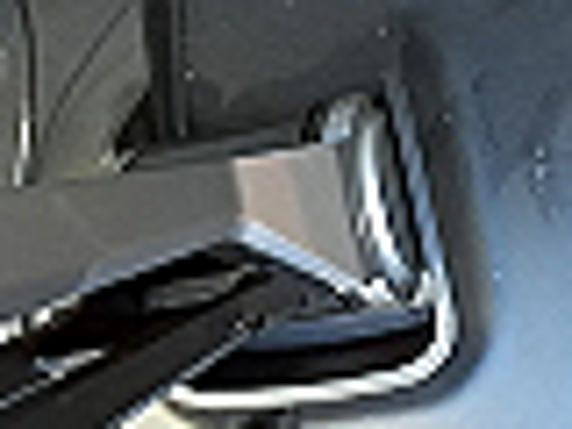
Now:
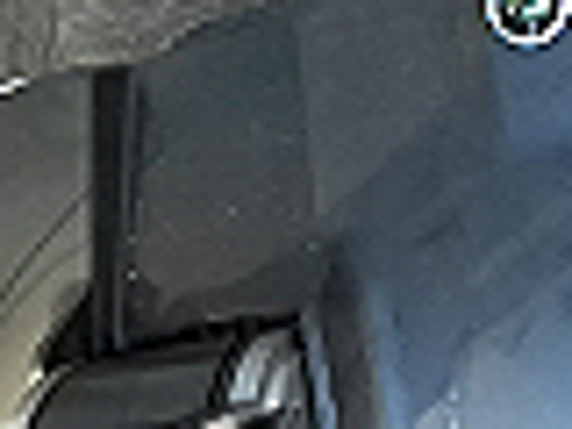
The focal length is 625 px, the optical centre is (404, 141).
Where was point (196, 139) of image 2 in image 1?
out of view
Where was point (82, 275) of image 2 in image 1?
[139, 75]
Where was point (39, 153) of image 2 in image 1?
out of view
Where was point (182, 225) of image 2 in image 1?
[237, 22]
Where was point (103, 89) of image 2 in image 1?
out of view
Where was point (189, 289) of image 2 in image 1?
[252, 84]
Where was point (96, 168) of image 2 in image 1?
out of view
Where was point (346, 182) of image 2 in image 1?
out of view
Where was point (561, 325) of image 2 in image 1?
out of view
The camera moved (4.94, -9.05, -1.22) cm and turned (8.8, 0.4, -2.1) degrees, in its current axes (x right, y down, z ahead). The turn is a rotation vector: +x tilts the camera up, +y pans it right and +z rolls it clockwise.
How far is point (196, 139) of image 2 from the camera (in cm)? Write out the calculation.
In image 1: out of view, so can't triangulate
Estimated depth ≈ 53.2 cm
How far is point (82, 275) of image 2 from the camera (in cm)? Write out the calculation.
In image 1: (139, 75)
Lens distortion: small
With the camera's turn undone = (139, 75) rotated by (-8.8, -0.4, 2.1) degrees = (136, 161)
Disparity in y = 161 − 275 = -114 px
Pixels from centre = 161 − 141 = 20 px
Depth = (focal length × move down − pixels from centre × move ahead) / disparity = (625 × (-9.05) − 20 × (-1.22)) / (-114) = (-5656.25 − (-24.4)) / (-114) = -5631.85 / (-114) = 49.4 cm
